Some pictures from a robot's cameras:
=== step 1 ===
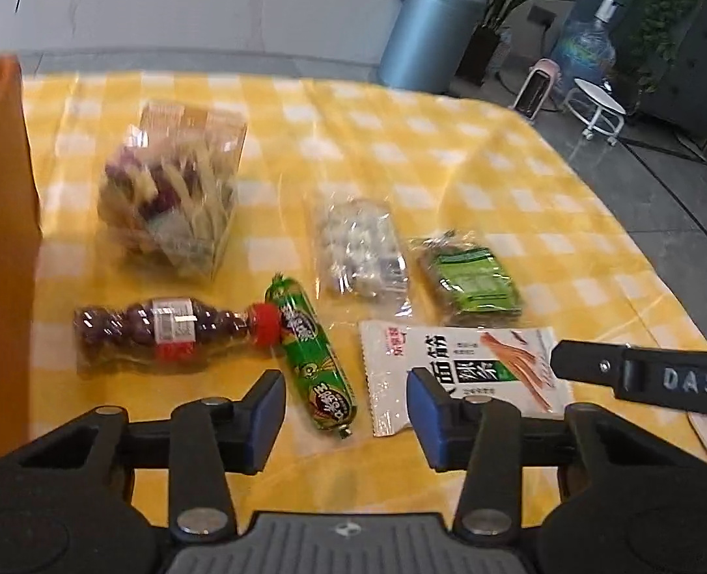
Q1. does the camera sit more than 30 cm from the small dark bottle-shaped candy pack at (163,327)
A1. No.

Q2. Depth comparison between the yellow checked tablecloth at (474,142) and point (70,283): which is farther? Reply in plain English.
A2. The yellow checked tablecloth at (474,142) is the farther one.

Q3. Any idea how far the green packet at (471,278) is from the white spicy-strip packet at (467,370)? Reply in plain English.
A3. Roughly 6.4 cm.

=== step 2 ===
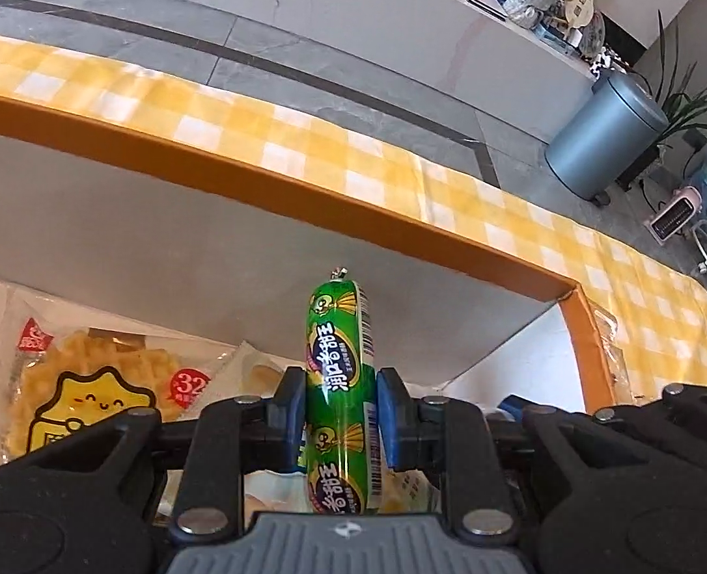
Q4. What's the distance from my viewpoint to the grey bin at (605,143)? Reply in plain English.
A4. I'd estimate 130.1 cm.

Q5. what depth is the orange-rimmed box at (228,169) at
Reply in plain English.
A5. Close to 14.4 cm.

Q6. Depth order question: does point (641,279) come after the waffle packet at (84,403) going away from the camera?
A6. Yes.

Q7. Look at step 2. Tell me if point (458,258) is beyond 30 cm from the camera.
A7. No.

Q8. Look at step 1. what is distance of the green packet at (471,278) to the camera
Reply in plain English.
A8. About 29.8 cm.

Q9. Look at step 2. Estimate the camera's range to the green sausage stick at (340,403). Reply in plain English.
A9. 13.7 cm from the camera.

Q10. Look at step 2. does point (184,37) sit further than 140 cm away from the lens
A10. No.

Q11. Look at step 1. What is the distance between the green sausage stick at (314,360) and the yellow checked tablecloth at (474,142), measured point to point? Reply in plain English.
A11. ~33.1 cm

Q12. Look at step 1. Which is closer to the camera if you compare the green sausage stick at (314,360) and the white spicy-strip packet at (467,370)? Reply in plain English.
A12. I'd say the green sausage stick.

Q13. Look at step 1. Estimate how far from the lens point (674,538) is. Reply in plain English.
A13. That's 4.9 cm.

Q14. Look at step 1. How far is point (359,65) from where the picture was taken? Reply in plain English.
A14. Somewhere near 151.2 cm.

